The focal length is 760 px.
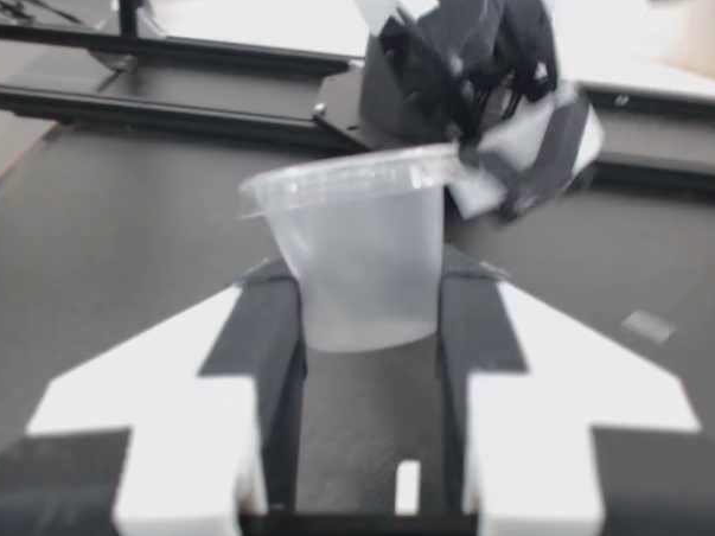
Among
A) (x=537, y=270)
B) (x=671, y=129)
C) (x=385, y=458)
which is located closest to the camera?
(x=385, y=458)

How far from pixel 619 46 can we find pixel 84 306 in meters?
0.673

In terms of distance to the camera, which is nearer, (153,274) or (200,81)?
(153,274)

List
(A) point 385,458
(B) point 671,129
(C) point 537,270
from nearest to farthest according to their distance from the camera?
(A) point 385,458, (C) point 537,270, (B) point 671,129

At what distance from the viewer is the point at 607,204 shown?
0.629m

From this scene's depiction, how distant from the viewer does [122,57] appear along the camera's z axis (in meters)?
0.803

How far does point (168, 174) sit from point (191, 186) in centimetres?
2.7

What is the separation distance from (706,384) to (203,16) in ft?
2.170

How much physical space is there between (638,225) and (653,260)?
5.1cm

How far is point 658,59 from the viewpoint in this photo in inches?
33.69

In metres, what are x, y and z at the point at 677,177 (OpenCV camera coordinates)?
(0.278, -0.079, 0.655)

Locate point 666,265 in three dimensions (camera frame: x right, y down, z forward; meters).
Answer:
(0.229, -0.002, 0.558)

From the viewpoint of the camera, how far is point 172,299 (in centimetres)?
46.7

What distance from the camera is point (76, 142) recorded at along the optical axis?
63.5cm

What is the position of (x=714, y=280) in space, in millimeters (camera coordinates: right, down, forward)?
(259, 9, 547)

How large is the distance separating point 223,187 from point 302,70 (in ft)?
0.800

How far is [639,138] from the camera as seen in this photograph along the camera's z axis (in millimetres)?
733

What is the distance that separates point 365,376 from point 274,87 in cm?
42.0

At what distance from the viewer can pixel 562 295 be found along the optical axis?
51.0 cm

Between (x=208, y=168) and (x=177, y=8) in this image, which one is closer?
(x=208, y=168)

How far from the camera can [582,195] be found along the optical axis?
0.640 meters

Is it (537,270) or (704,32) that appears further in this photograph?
(704,32)

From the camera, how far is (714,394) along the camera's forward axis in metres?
0.439
